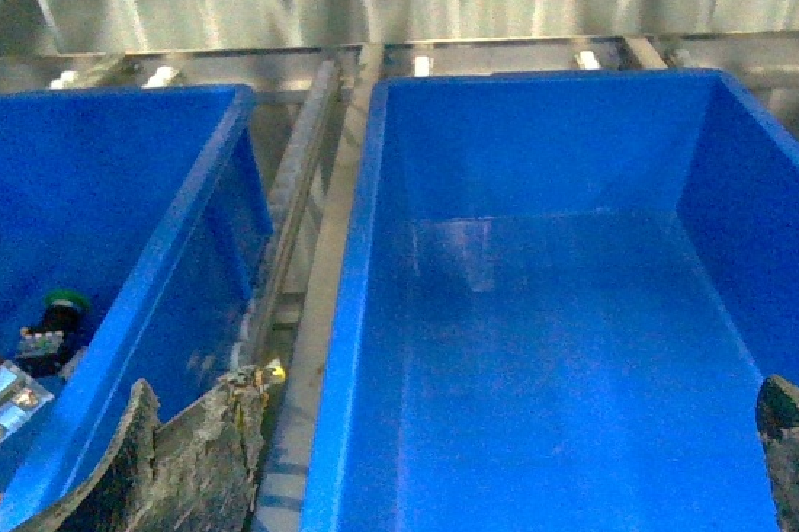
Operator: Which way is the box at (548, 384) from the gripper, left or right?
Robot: Right.
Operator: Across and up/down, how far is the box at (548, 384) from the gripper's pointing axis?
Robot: Right: 6.9 centimetres, then down: 28.4 centimetres.
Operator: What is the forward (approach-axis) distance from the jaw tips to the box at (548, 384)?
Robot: 31.5 centimetres.
